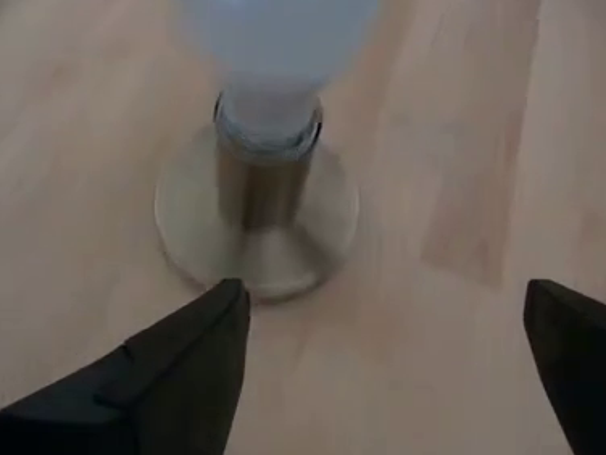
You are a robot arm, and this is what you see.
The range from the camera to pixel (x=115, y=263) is 0.244 m.
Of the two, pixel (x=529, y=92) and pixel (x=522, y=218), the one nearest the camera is pixel (x=522, y=218).
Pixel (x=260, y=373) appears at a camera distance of 0.231 m.
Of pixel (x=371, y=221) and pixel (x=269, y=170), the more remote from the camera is pixel (x=371, y=221).
